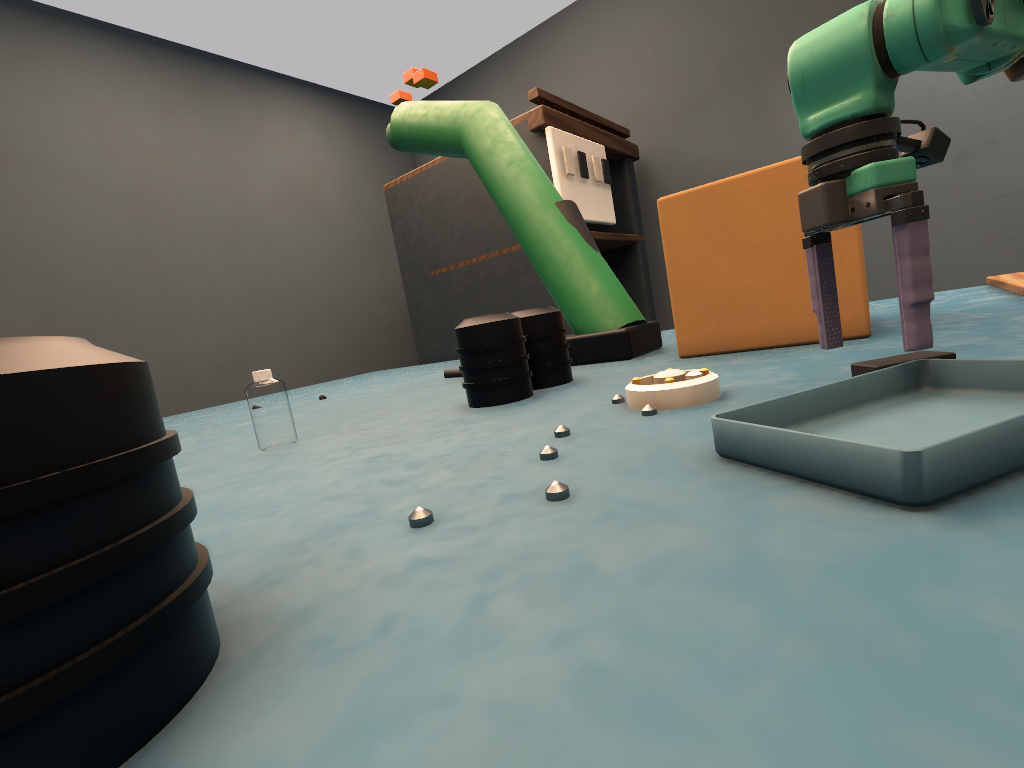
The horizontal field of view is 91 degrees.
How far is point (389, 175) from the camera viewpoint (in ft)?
11.86

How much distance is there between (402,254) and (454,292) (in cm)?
41.8

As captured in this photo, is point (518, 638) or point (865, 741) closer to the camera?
point (865, 741)

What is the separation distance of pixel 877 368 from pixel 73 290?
2880mm

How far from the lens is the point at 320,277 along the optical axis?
10.278ft

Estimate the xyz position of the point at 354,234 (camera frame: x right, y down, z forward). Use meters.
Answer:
(-1.052, -0.999, 3.350)

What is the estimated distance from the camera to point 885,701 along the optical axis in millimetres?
136

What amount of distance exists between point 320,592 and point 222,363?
9.178 feet

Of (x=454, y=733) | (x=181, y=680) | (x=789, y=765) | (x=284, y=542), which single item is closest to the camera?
(x=789, y=765)

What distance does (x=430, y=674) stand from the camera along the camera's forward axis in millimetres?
180

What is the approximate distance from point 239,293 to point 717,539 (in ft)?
9.91

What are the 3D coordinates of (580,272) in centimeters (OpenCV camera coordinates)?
(16.0, -26.1, 117.2)

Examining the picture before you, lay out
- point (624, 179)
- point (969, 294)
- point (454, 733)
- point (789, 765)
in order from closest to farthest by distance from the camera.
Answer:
point (789, 765), point (454, 733), point (969, 294), point (624, 179)

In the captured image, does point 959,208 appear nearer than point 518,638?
No

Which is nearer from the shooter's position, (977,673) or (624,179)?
(977,673)

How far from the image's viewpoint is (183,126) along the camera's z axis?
258.7 cm

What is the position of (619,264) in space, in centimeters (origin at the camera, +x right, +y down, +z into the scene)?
(59.3, -65.9, 276.3)

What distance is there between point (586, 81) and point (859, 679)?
332.3 cm

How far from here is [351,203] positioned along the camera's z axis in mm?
3348

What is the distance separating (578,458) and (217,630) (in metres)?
0.27

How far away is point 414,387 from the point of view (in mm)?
1398

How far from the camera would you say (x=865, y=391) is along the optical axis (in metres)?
0.40

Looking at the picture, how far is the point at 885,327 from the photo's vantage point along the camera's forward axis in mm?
877
